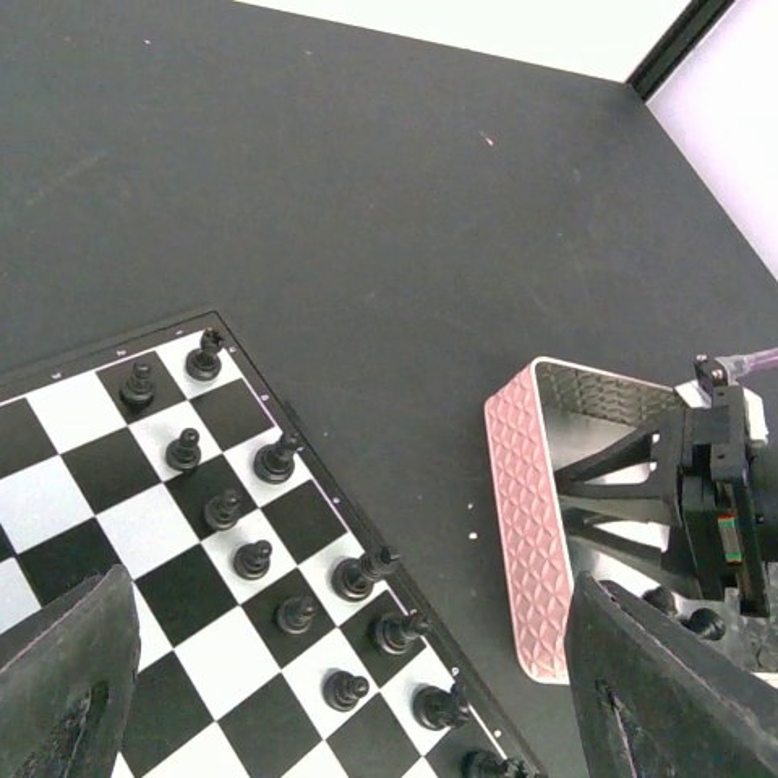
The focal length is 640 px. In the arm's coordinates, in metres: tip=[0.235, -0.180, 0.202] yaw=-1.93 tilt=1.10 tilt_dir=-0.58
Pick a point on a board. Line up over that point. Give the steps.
Board: at (0, 493)
Going straight down, the gripper lands at: (163, 739)
Offset right in the picture ≈ -0.079 m
Offset up in the picture ≈ 0.082 m
Picture right, in the arm's axes = (cos(yaw), sin(yaw)) = (cos(-1.93), sin(-1.93)) = (-0.352, -0.936)
Picture up, in the arm's axes = (-sin(yaw), cos(yaw)) = (0.936, -0.352)
Move = offset right × picture right + offset up × picture up = -0.079 × (-0.352, -0.936) + 0.082 × (0.936, -0.352) = (0.105, 0.045) m
Target = tip + move = (0.235, -0.180) + (0.105, 0.045) = (0.340, -0.135) m
Distance to move = √(0.105² + 0.045²) = 0.114 m
Already lined up (within 0.02 m)? 0.114 ≥ 0.02, so no
